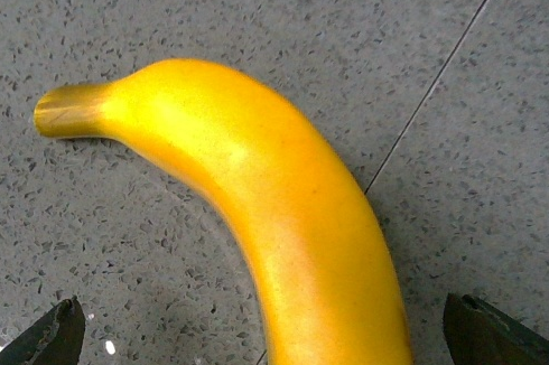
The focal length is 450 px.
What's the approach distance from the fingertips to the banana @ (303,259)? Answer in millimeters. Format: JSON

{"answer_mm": 7}

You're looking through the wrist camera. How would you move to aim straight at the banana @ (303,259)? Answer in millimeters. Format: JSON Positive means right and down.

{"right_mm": 12, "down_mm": -8}

